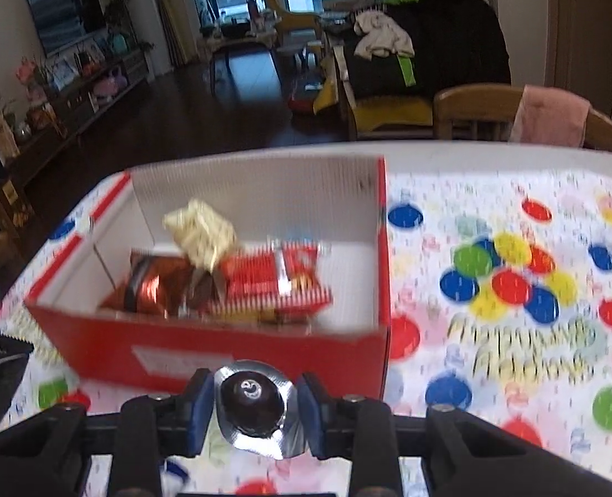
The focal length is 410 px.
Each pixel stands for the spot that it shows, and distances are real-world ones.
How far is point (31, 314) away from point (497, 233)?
1.574ft

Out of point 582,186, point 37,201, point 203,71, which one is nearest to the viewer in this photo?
point 582,186

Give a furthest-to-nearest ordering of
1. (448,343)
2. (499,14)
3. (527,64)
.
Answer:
(527,64), (499,14), (448,343)

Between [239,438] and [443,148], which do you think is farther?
[443,148]

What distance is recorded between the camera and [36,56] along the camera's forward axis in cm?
260.2

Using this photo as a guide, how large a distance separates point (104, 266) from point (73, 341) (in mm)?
112

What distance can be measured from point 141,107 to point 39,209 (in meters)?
1.643

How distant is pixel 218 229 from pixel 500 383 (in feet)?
0.982

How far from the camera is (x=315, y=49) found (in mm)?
3659

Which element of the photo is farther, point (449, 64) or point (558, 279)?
point (449, 64)

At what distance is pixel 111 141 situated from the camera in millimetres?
2844

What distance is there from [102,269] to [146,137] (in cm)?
269.6

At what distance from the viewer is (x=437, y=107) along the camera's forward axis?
0.790 meters

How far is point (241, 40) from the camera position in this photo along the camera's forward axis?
3050 mm

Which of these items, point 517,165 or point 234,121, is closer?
point 517,165

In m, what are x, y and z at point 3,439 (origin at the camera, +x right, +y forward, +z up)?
(-0.061, 0.061, -0.038)

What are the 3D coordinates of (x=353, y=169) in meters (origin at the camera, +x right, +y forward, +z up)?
(0.047, 0.398, 0.077)

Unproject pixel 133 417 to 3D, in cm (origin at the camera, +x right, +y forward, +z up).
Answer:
(-3.7, 7.9, -3.7)

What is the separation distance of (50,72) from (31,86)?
326 mm

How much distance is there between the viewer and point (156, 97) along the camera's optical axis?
3.595 metres

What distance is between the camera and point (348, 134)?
2341 mm

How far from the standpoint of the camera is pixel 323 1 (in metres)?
4.041

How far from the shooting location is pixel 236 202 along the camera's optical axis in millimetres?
441
